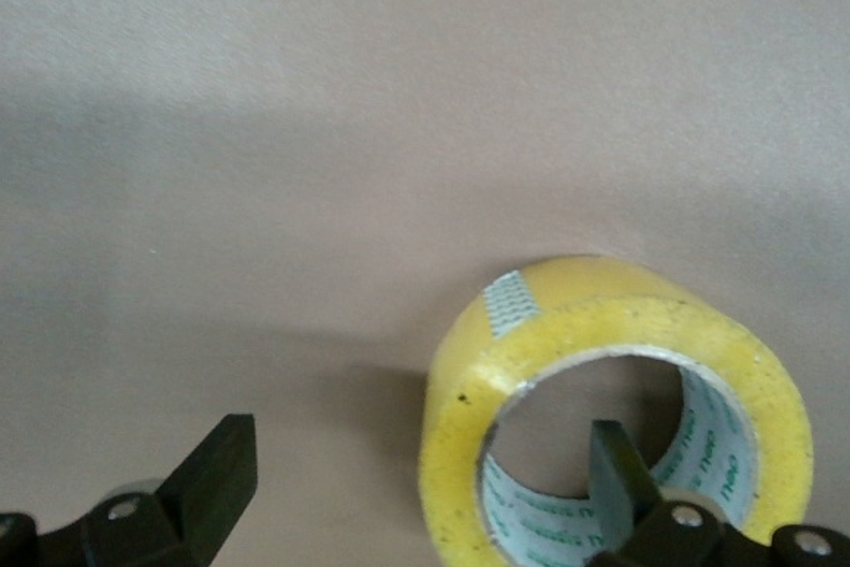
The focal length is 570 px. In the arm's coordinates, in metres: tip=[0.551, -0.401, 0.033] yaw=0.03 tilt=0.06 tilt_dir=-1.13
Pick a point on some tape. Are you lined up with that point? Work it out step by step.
Tape: pixel (554, 316)
Where the gripper would land: (424, 450)
Gap right in the image ≈ 0.034 m
Gap up in the image ≈ 0.045 m
Image right, in the arm's axes = (cos(yaw), sin(yaw)) = (cos(0.03), sin(0.03)) = (1.000, 0.030)
Image up, in the arm's axes = (-sin(yaw), cos(yaw)) = (-0.030, 1.000)
Move = gap right × image right + gap up × image up = 0.034 × (1.000, 0.030) + 0.045 × (-0.030, 1.000) = (0.033, 0.046) m
Goal = tip + move = (0.551, -0.401) + (0.033, 0.046) = (0.584, -0.355) m
Distance to move = √(0.033² + 0.046²) = 0.057 m
Lined up (within 0.02 m)? 0.057 ≥ 0.02, so no
